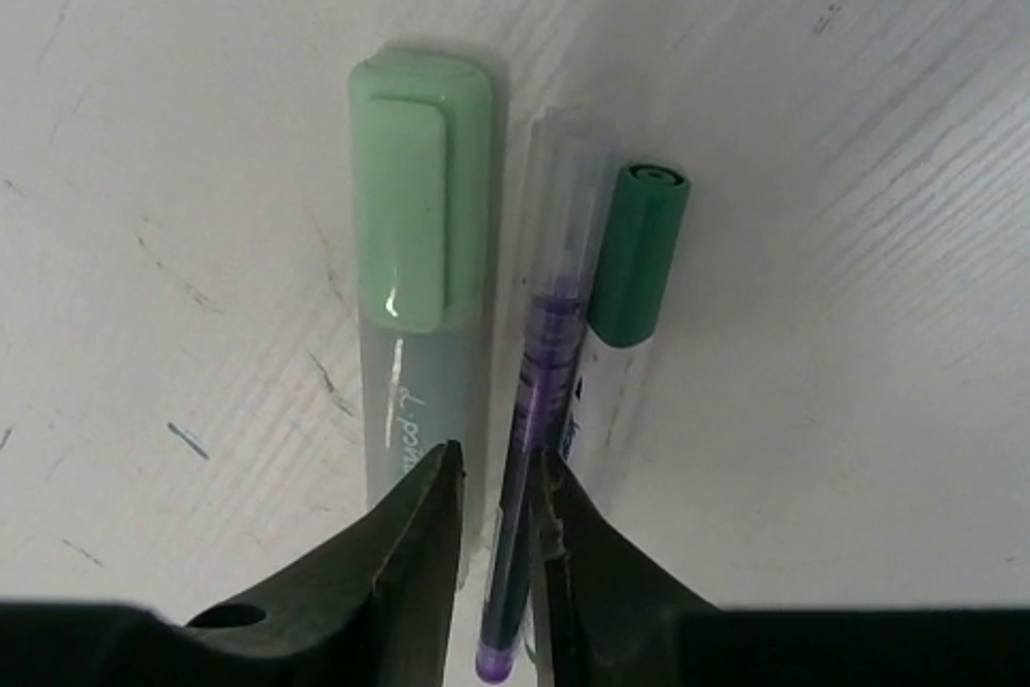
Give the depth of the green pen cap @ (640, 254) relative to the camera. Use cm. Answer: The camera is 14.4 centimetres from the green pen cap @ (640, 254).
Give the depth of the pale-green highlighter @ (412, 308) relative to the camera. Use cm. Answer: The camera is 14.8 centimetres from the pale-green highlighter @ (412, 308).
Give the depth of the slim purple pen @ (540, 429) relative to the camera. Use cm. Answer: The camera is 16.7 centimetres from the slim purple pen @ (540, 429).
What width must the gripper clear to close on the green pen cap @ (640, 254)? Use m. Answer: My estimate is 0.012 metres.
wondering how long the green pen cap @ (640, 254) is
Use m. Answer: About 0.034 metres.
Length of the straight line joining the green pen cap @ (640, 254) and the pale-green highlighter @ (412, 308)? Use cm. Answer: Just about 4.1 centimetres.
